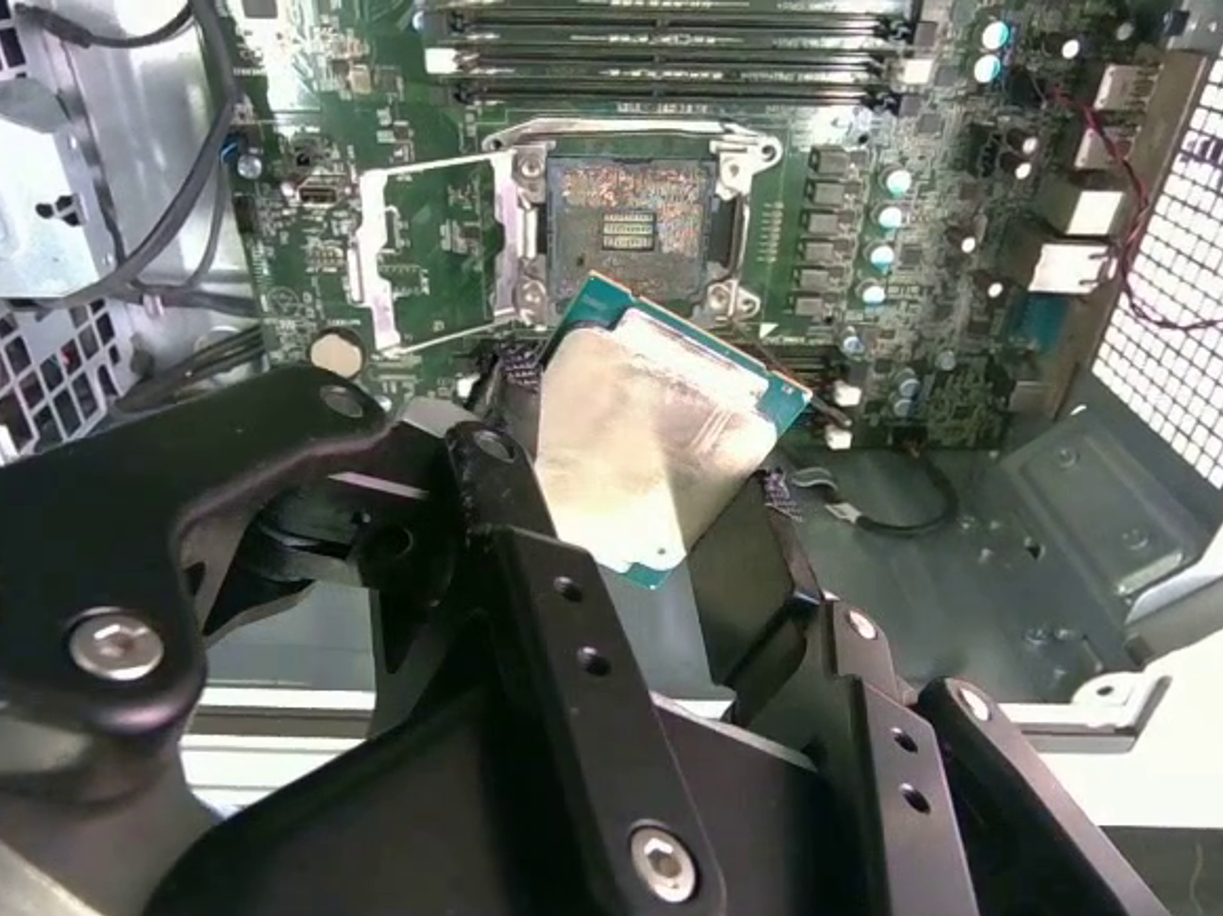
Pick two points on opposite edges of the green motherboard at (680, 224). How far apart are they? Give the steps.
Actual size ≈ 30.2 cm
Edges: (241, 224), (1123, 224)
Size in the image = 1123 - 241 = 882 px
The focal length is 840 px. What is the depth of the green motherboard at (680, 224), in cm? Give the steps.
Distance = focal length · actual size / size in the image = 840 · 30.2 / 882 = 28.8 cm
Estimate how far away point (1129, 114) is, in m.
0.26
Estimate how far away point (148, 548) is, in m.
0.07
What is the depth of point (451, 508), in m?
0.11
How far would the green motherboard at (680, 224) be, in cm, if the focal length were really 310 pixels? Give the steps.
Distance = focal length · actual size / size in the image = 310 · 30.2 / 882 = 10.6 cm
